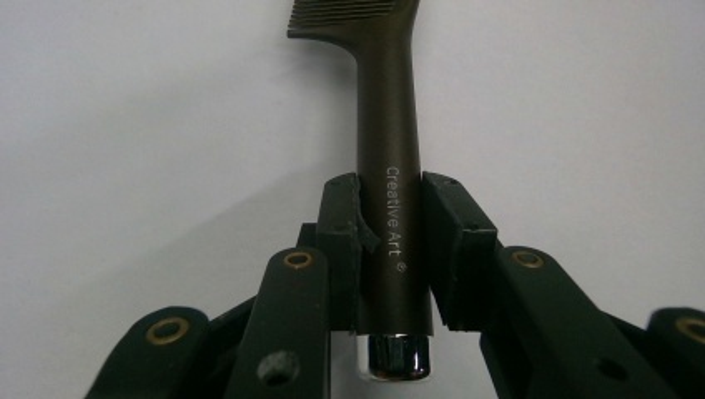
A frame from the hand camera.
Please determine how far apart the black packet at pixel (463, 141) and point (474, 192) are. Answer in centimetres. not in this picture
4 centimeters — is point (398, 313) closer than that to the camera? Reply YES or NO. NO
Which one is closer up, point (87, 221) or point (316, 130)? point (87, 221)
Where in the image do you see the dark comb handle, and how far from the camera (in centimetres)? (389, 206), 8.5 centimeters
